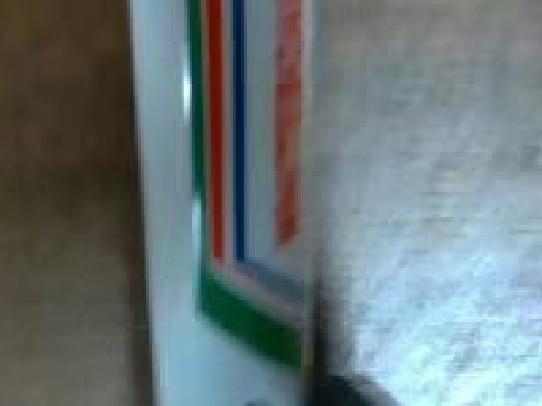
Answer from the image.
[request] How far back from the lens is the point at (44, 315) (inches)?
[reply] 3.7 inches
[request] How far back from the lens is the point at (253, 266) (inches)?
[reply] 3.1 inches
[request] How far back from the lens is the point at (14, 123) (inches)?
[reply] 3.3 inches
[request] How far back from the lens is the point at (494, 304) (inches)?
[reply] 4.0 inches
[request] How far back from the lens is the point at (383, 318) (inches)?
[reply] 4.0 inches
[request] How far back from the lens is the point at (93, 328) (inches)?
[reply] 3.8 inches
